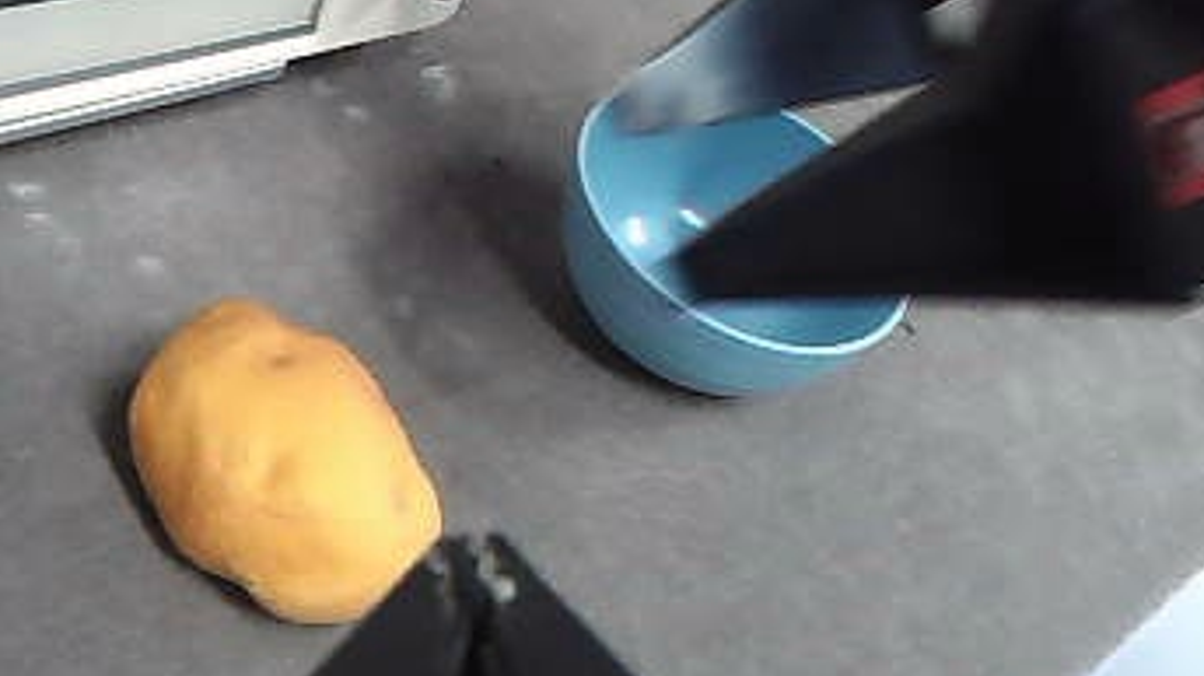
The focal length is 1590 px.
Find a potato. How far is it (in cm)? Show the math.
Pixel: (285, 478)
Edges: (194, 559), (363, 368)
Span in pixels = sqrt((363 - 194)^2 + (559 - 368)^2) = 255 px
Physical span: about 6.8 cm
Depth = focal length * physical span / span in pixels = 1590 * 6.8 / 255 = 42.4 cm
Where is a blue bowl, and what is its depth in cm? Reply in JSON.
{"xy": [642, 194], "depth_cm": 56.1}
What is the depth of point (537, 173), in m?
0.579
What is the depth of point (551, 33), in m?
0.636
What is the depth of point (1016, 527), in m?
0.545
